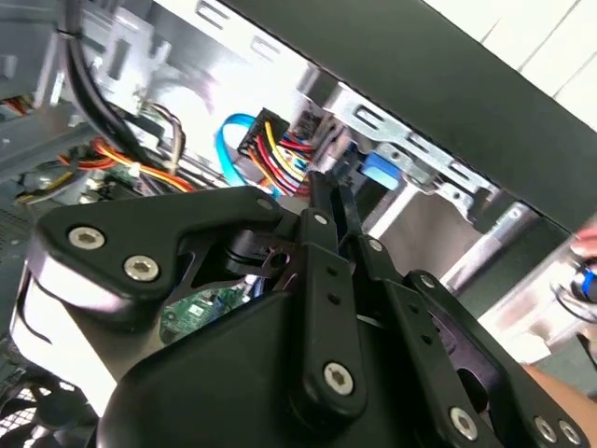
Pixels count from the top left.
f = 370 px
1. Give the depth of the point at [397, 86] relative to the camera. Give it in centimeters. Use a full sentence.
In this image, the depth of the point at [397, 86] is roughly 13.5 cm.
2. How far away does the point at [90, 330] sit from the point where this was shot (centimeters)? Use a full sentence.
From the lens, the point at [90, 330] is about 6.9 cm away.
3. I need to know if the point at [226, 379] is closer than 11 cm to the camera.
Yes.
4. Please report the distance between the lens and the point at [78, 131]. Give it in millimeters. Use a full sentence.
Measured from the camera, the point at [78, 131] is 263 mm away.
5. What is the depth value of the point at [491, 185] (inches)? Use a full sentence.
The camera sees the point at [491, 185] at a depth of 6.1 in.
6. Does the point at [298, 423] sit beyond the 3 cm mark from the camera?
Yes.
